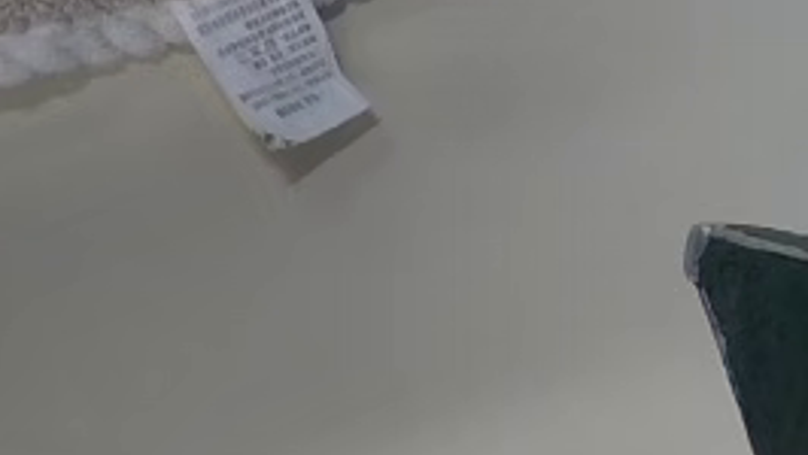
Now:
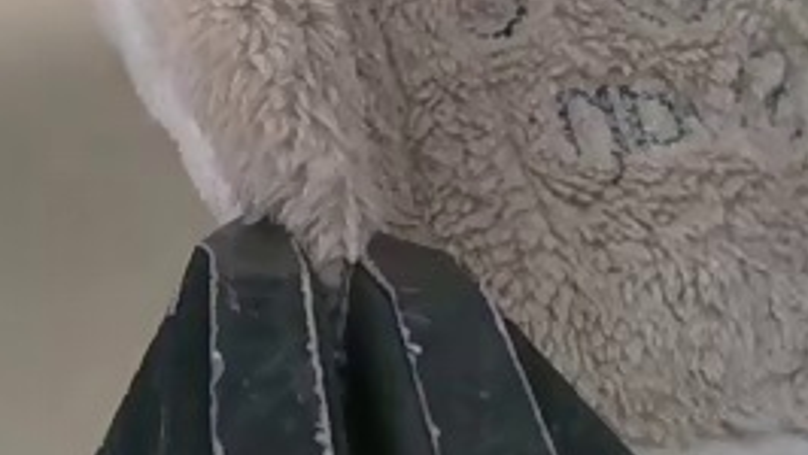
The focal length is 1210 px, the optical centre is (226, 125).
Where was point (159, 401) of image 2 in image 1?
on the gripper
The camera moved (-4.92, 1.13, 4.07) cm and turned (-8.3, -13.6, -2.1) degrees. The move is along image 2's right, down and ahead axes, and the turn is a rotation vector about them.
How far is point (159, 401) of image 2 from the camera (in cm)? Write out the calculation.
In image 1: it moves with the camera, so can't triangulate
Estimated depth ≈ 7.0 cm
